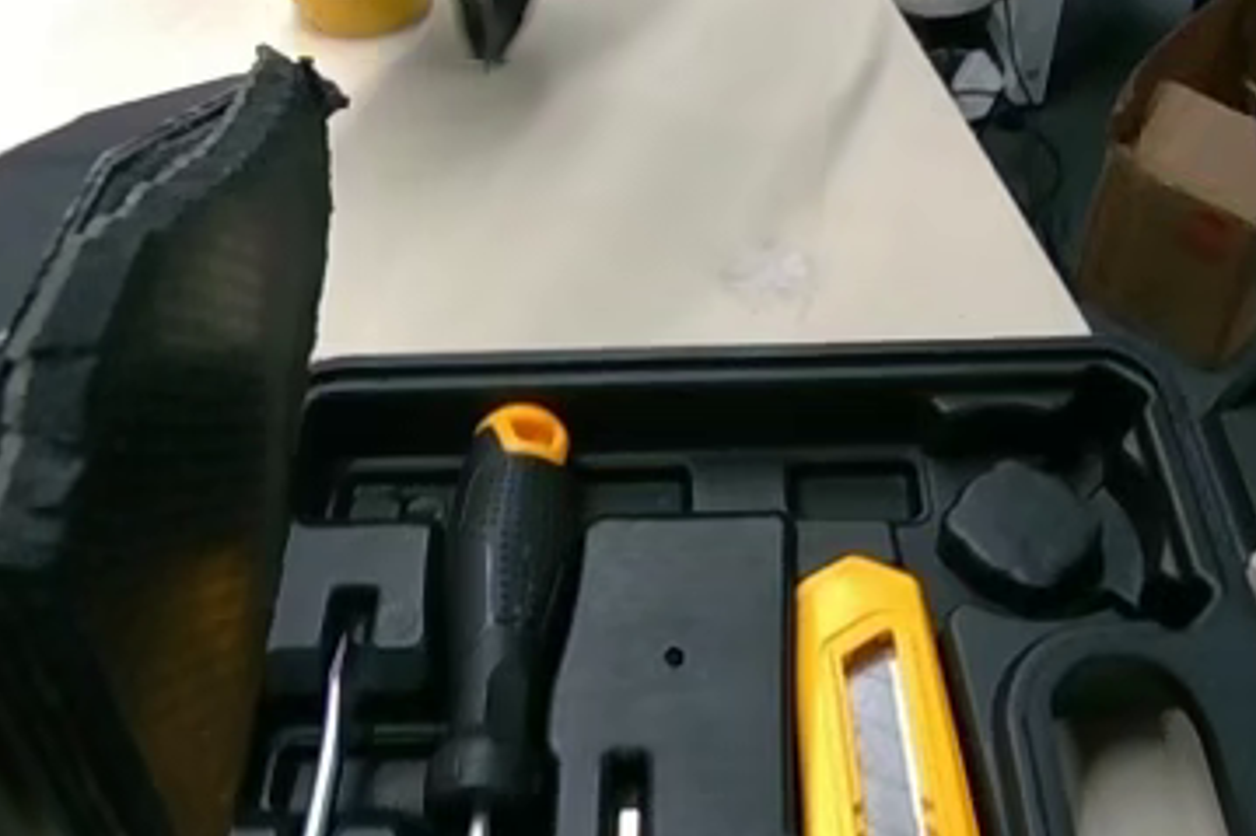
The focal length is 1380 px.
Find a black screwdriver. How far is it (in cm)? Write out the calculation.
Location: (516, 526)
Edges: (450, 661), (555, 669)
Span in the image = sqrt((555 - 450)^2 + (669 - 661)^2) = 105 px
Actual span: about 2.0 cm
Depth = focal length * actual span / span in the image = 1380 * 2.0 / 105 = 26.3 cm
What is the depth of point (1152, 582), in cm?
26.7
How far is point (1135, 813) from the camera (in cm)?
24.3
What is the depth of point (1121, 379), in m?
0.293
